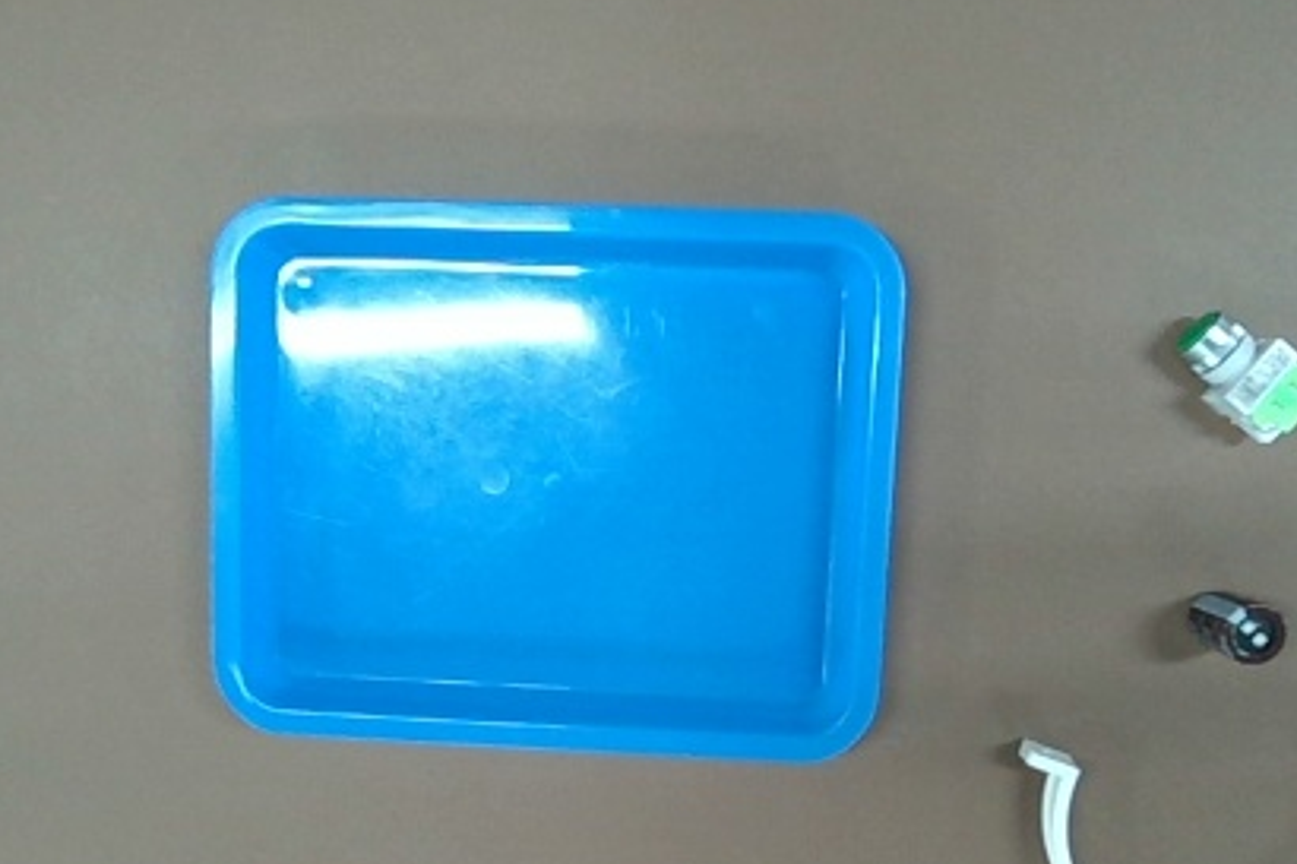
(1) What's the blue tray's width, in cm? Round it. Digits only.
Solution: 33
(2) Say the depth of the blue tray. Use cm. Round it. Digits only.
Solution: 59
